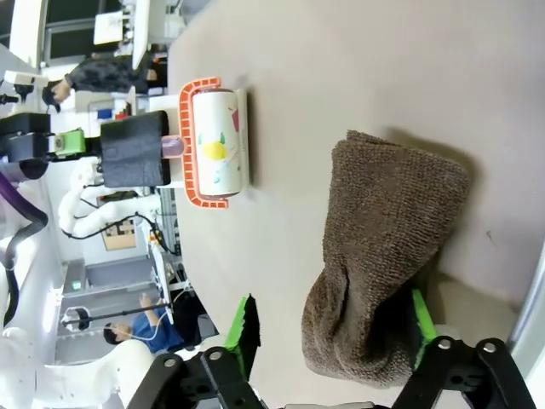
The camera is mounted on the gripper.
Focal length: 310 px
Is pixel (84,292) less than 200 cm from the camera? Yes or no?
no
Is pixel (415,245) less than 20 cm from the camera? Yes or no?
yes
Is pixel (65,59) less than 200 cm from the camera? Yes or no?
no
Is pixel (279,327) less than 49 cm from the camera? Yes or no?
yes
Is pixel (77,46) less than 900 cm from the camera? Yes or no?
yes
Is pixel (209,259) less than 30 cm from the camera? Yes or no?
no
